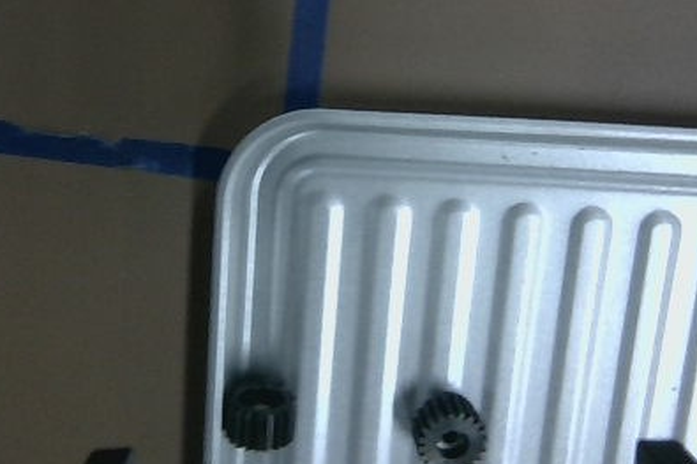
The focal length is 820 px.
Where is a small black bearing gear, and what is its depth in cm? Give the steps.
Location: (447, 424)
Opposite edges: (419, 452), (479, 414)
Size in the image = sqrt((479 - 419)^2 + (452 - 414)^2) = 71 px
Actual size ≈ 2.1 cm
Depth = focal length * actual size / size in the image = 820 * 2.1 / 71 = 24.3 cm
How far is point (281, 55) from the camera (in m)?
0.234
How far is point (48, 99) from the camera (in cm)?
23.8
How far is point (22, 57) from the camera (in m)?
0.236
